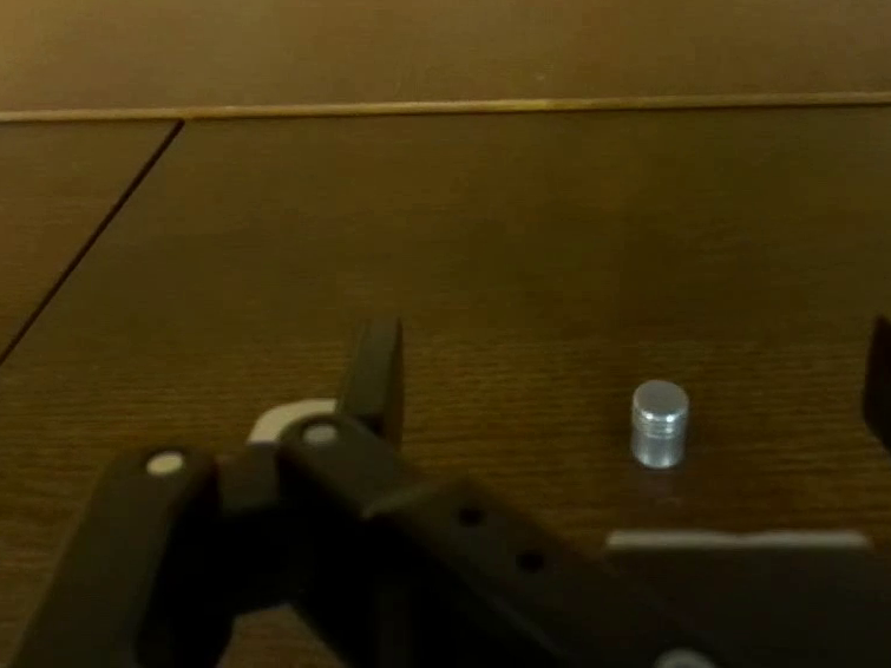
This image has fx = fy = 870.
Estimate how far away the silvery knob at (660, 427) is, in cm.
19.3
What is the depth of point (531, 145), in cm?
31.1
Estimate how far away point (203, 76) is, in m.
0.379
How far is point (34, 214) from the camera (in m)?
0.300
